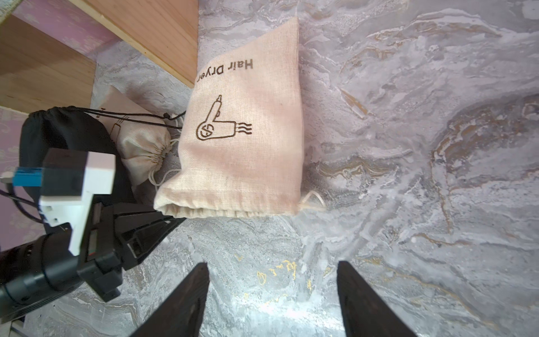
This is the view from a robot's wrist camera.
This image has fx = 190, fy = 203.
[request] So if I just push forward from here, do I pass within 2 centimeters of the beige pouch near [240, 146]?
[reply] No
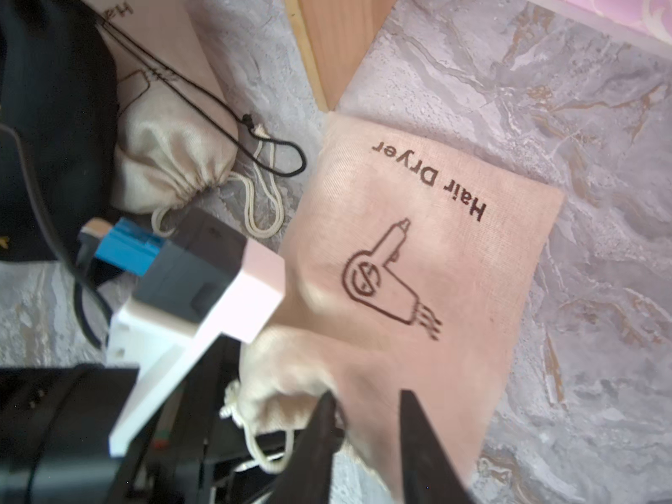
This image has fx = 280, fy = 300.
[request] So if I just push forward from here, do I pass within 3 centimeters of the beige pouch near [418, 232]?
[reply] No
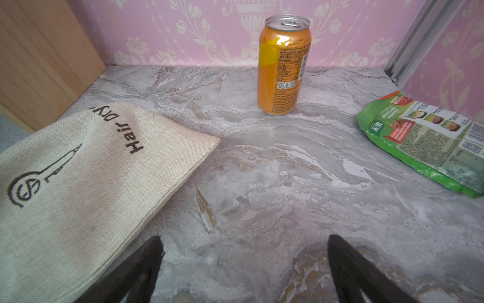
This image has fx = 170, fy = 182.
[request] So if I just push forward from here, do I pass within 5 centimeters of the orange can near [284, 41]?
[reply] No
